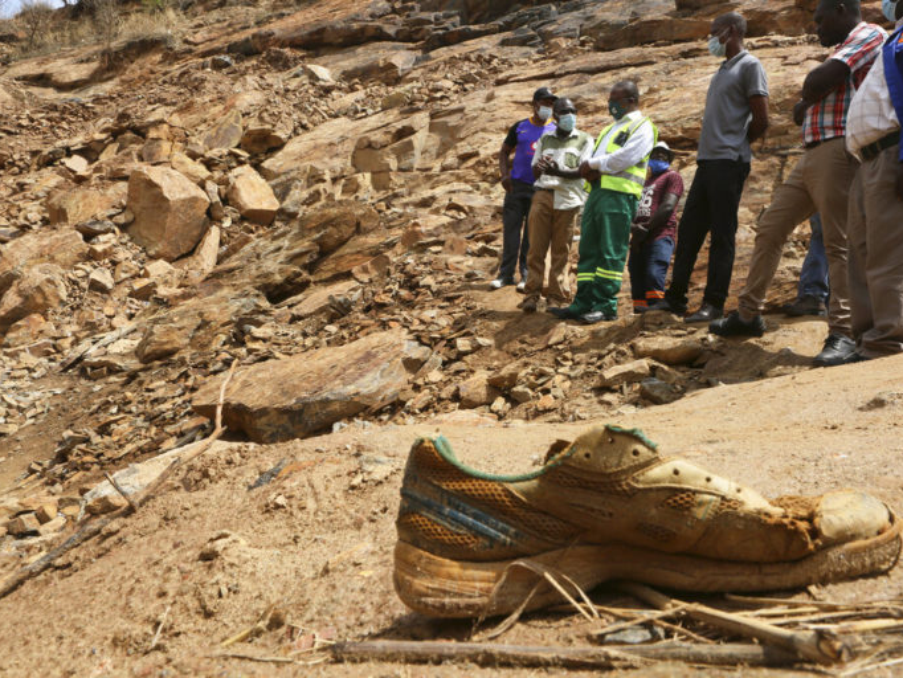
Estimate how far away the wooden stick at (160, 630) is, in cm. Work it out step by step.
Edges: (170, 603), (149, 652)
True size ≈ 14.4 cm
Size in the image = √((170 − 149)² + (652 − 603)²) = 53 px
Focal length ≈ 650 px
Depth = focal length × true size ÷ size in the image = 650 × 14.4 ÷ 53 = 176.6 cm
